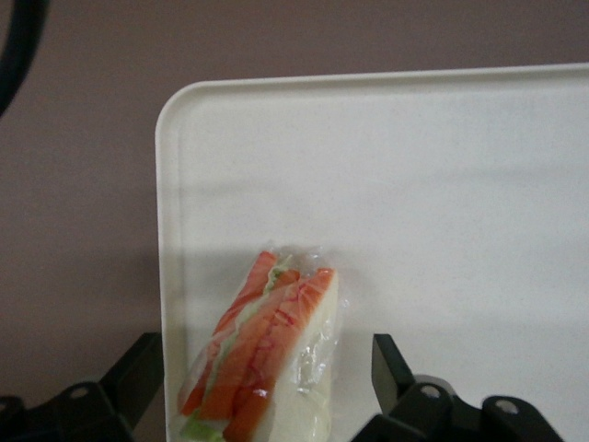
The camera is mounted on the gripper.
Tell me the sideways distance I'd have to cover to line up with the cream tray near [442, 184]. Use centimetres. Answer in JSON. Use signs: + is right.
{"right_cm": 10.2}
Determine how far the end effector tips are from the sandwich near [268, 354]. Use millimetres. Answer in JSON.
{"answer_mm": 7}
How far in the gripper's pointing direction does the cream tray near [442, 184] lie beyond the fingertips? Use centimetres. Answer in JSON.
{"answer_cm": 6.8}
